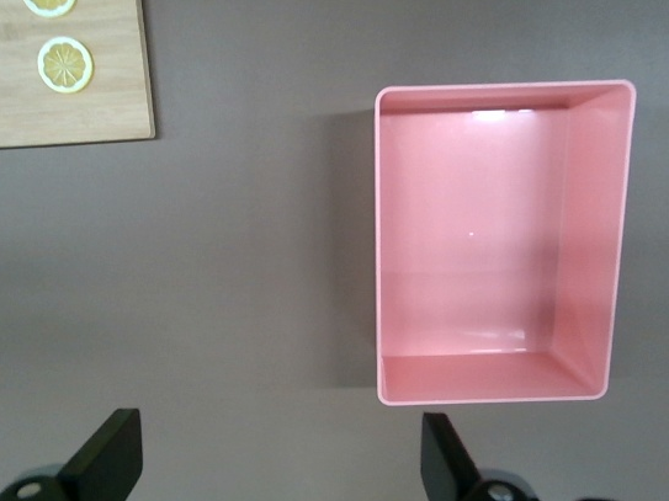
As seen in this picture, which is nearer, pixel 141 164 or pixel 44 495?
pixel 44 495

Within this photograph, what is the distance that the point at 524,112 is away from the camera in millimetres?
550

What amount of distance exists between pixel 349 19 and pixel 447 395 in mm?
425

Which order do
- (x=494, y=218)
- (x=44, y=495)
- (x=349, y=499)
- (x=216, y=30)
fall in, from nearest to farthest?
1. (x=44, y=495)
2. (x=216, y=30)
3. (x=494, y=218)
4. (x=349, y=499)

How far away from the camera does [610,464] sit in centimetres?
64.3

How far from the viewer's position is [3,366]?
592 millimetres

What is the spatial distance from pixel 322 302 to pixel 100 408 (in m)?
0.323

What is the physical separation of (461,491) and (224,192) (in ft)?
1.602

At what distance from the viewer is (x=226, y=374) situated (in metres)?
0.603

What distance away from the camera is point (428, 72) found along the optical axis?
538 millimetres

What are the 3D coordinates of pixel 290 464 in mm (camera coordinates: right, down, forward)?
(-59, 285, 631)

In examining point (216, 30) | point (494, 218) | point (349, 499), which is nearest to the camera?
point (216, 30)

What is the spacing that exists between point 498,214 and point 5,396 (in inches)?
26.20

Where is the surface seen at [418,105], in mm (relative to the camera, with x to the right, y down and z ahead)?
(90, -157, 518)

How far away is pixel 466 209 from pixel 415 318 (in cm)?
14.6

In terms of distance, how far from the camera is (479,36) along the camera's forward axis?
531 millimetres

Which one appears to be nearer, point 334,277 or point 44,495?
point 44,495

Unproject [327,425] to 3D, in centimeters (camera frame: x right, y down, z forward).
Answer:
(-1.0, 22.8, 62.1)

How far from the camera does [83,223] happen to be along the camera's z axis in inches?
22.04

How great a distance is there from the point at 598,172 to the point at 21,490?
54.8cm

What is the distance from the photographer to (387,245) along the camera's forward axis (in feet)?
1.894

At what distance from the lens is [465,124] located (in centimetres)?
55.1
